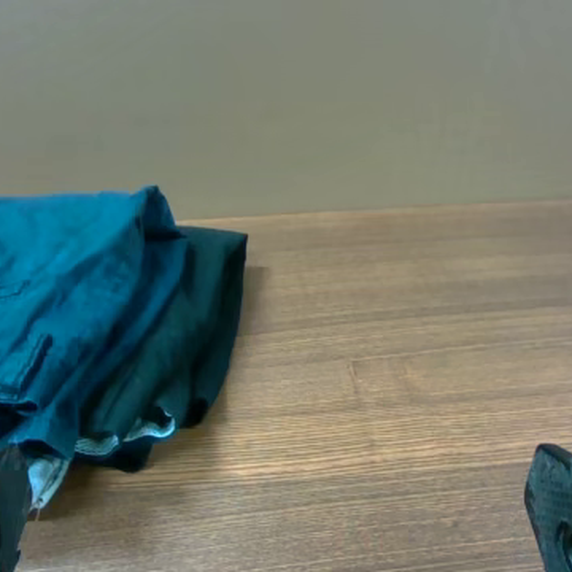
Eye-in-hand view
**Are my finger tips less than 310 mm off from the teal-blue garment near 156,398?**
yes

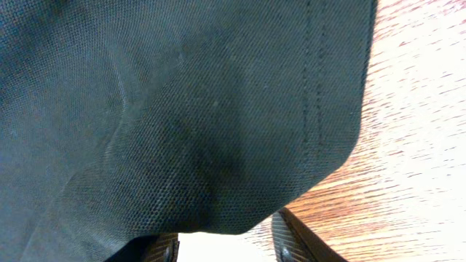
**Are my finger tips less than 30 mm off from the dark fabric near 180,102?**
no

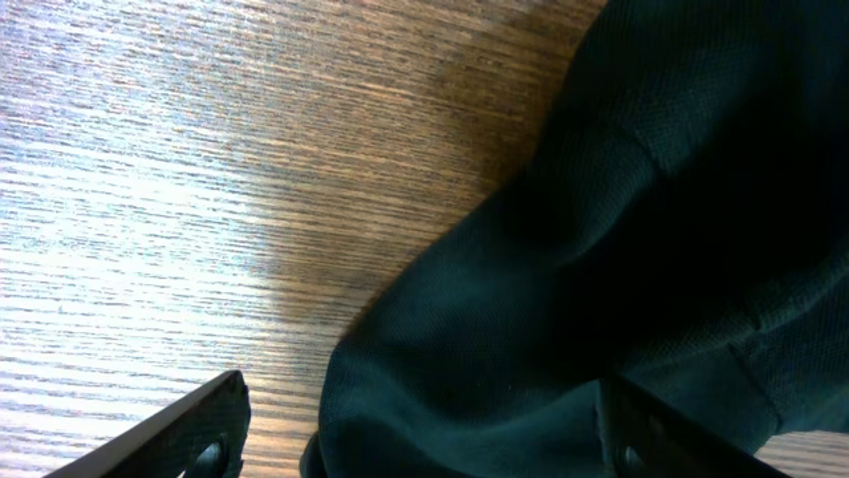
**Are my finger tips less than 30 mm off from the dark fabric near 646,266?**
no

